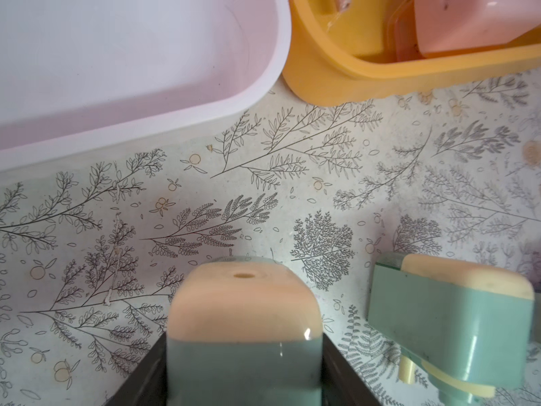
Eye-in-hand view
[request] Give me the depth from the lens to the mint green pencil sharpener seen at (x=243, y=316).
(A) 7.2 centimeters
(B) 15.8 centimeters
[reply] A
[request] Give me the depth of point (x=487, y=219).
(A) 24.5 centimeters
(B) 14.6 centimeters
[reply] A
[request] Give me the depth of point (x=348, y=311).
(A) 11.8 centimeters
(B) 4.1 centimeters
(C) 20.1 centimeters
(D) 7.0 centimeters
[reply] C
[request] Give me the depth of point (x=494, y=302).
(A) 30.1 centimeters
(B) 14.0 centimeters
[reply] B
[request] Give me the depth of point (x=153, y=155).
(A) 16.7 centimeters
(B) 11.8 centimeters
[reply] A
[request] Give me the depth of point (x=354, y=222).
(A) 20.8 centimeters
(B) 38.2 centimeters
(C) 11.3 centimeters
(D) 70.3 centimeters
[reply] A
